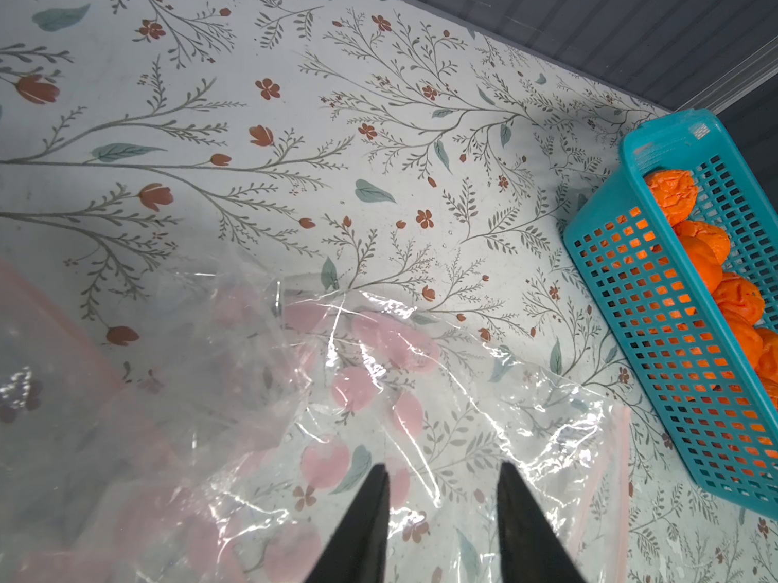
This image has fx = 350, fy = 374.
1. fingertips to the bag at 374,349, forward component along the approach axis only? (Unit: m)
approx. 0.124 m
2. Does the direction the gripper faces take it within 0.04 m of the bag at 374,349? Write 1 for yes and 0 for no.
0
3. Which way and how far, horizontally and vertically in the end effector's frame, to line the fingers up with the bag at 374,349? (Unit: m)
left: 0.044 m, down: 0.052 m
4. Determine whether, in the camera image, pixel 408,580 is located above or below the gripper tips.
below
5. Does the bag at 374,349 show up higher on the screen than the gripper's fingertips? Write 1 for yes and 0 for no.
1
